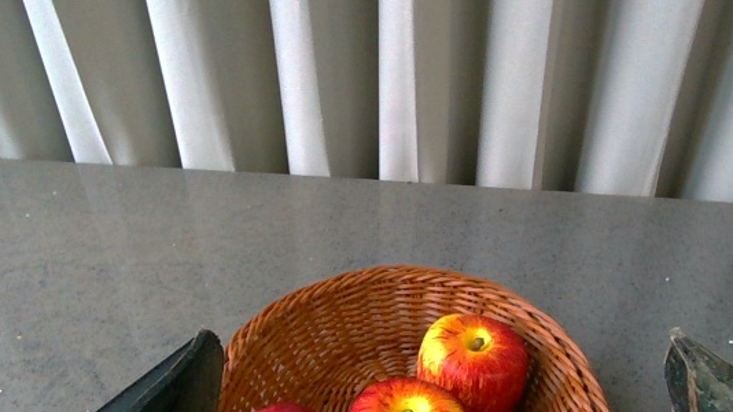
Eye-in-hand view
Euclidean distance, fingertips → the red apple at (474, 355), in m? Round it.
0.25 m
